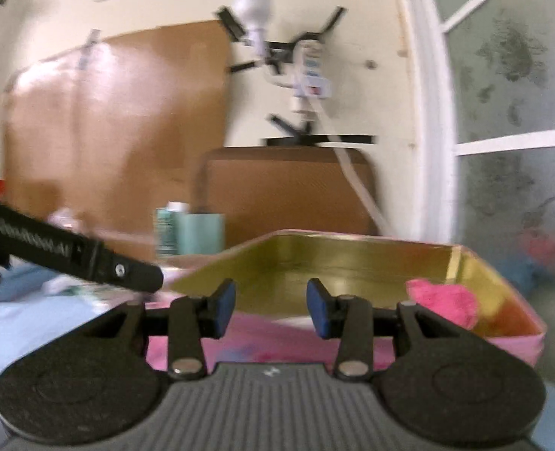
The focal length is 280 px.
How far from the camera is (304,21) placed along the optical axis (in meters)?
0.522

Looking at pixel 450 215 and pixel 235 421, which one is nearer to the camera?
pixel 235 421

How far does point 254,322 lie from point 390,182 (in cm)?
49.9

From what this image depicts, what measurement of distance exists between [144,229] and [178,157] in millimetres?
175

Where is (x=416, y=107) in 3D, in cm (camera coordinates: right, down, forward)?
(31.1, -25.9, 53.1)

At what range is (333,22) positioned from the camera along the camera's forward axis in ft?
1.695

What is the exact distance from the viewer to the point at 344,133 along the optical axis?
21.90 inches

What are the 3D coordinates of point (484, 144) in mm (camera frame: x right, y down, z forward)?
(369, -139, 385)

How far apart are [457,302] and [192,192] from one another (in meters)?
0.500

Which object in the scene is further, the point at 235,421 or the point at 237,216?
the point at 237,216

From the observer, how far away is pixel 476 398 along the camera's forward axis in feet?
0.126

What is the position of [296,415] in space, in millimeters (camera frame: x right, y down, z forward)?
(4, 35, 43)

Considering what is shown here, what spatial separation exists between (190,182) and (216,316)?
50.8cm

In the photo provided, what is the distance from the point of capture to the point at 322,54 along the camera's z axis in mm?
532

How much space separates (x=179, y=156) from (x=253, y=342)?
0.472 meters

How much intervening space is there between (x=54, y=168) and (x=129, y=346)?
29.53 inches

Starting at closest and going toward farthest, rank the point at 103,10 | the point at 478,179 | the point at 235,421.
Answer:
the point at 235,421 → the point at 478,179 → the point at 103,10

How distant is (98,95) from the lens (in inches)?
20.48

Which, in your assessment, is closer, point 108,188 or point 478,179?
point 478,179

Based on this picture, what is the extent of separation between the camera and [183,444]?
34mm

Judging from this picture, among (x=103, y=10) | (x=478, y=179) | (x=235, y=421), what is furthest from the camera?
(x=103, y=10)

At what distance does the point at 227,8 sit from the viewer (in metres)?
0.505

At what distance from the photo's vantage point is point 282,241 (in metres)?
0.464
